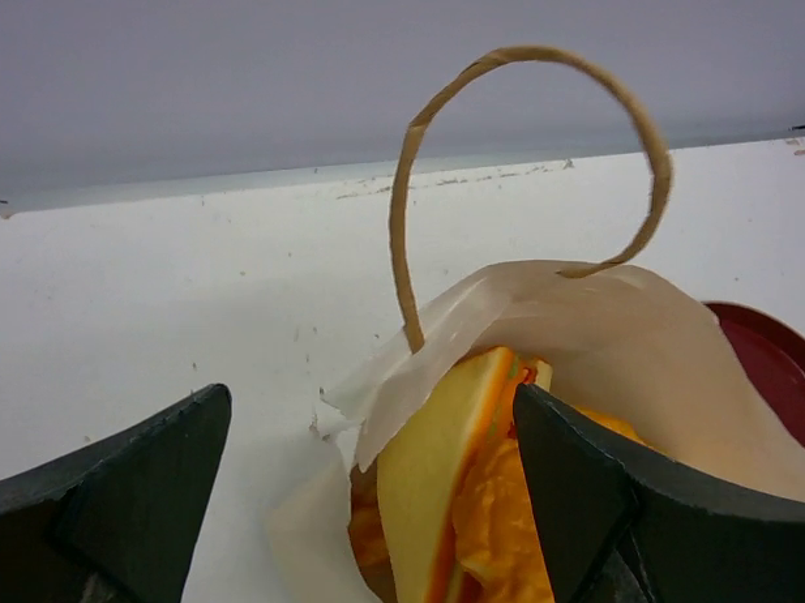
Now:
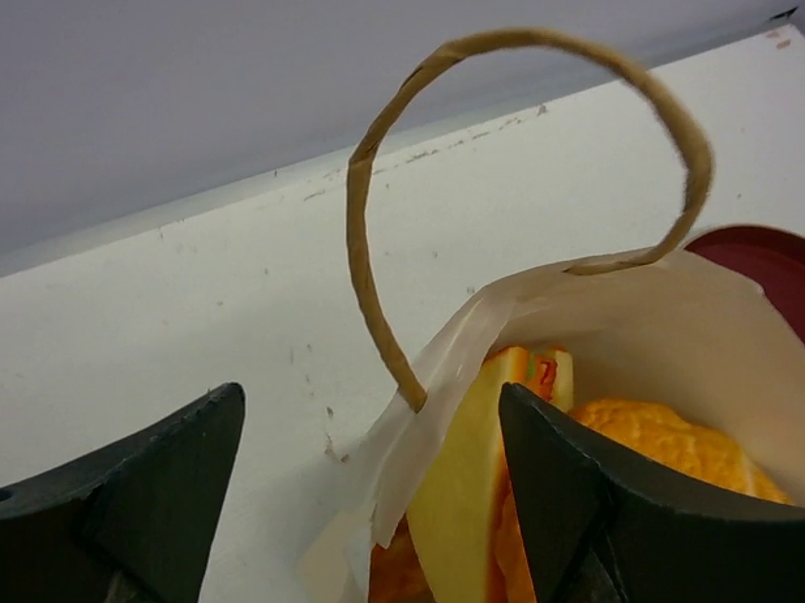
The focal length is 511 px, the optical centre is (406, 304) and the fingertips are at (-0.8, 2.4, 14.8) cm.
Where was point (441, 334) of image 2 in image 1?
[444, 295]
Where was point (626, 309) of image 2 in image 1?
[601, 331]
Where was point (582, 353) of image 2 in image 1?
[561, 373]
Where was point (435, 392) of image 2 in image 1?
[431, 343]
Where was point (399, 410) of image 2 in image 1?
[399, 345]
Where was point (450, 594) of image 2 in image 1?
[406, 550]
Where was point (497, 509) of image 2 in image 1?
[461, 478]
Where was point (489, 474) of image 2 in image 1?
[460, 449]
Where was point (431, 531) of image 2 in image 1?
[397, 494]
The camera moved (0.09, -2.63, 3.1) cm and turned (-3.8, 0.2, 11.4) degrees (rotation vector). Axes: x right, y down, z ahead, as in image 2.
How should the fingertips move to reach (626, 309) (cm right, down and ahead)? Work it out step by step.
In image 1: (601, 331)
Lens distortion: small
Without the rotation = (601, 331) rotated by (3.8, -0.2, -11.4) degrees = (597, 258)
Disparity in y = 258 − 309 = -51 px
Pixels from centre = 258 − 304 = -46 px
Depth = (focal length × move down − pixels from centre × move ahead) ÷ disparity = (511 × (-2.63) − (-46) × 3.1) ÷ (-51) = (-1343.93 − (-142.6)) ÷ (-51) = -1201.33 ÷ (-51) = 23.6 cm
Right of the camera = (x − centre x) × depth ÷ focal length = (626 − 406) × 23.6 ÷ 511 = 10.2 cm
Down from the camera = (y − centre y) × depth ÷ focal length = (309 − 304) × 23.6 ÷ 511 = 0.2 cm
From the fingertips = (right, down, depth) − fingertips = (10.2, 0.2, 23.6) − (-0.8, 2.4, 14.8) = (11.0, -2.2, 8.8) cm
Would closing now pinch that exact spot? no
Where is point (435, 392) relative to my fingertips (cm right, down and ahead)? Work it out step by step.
In image 1: (431, 343)
Lens distortion: small
Without the rotation = (431, 343) rotated by (3.8, -0.2, -11.4) degrees = (433, 304)
Disparity in y = 304 − 392 = -88 px
Pixels from centre = 304 − 304 = 0 px
Depth = (focal length × move down − pixels from centre × move ahead) ÷ disparity = (511 × (-2.63) − 0 × 3.1) ÷ (-88) = (-1343.93 − 0) ÷ (-88) = -1343.93 ÷ (-88) = 15.3 cm
Right of the camera = (x − centre x) × depth ÷ focal length = (435 − 406) × 15.3 ÷ 511 = 0.9 cm
Down from the camera = (y − centre y) × depth ÷ focal length = (392 − 304) × 15.3 ÷ 511 = 2.6 cm
From the fingertips = (right, down, depth) − fingertips = (0.9, 2.6, 15.3) − (-0.8, 2.4, 14.8) = (1.7, 0.2, 0.5) cm
Would closing now pinch that exact spot? yes
